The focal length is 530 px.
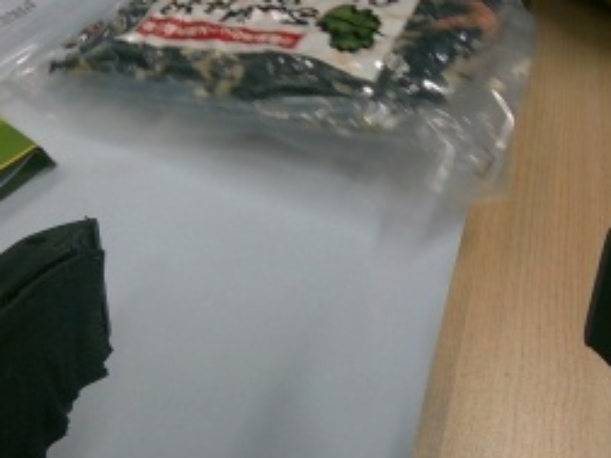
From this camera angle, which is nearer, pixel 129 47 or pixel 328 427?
pixel 328 427

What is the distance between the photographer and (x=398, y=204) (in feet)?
0.638

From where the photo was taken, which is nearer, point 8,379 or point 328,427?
point 8,379

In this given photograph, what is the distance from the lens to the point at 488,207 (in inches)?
8.84

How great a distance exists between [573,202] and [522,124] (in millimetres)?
56

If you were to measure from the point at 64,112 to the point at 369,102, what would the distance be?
0.422 feet

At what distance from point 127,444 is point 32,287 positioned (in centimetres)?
7.7

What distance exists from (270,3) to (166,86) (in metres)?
0.067

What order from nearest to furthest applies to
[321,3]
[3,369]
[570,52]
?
[3,369] → [321,3] → [570,52]

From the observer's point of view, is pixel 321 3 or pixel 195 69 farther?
pixel 321 3

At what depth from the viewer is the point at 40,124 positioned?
21.5cm

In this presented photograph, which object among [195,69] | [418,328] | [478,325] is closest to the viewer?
[418,328]

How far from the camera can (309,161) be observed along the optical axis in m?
0.209

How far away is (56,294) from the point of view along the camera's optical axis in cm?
7.4

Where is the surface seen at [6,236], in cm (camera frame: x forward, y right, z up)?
(17.3, -10.0, -0.2)

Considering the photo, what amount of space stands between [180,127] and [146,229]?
0.058 meters

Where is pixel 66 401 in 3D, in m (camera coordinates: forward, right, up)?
(0.077, -0.035, -0.026)

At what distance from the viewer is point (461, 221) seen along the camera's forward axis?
7.51 inches

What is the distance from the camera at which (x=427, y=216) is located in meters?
0.192

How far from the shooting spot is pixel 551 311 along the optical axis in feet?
0.618

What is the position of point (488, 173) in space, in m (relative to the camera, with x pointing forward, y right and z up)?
(0.239, 0.083, 0.025)

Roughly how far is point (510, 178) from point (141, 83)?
167 millimetres

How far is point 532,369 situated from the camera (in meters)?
0.172
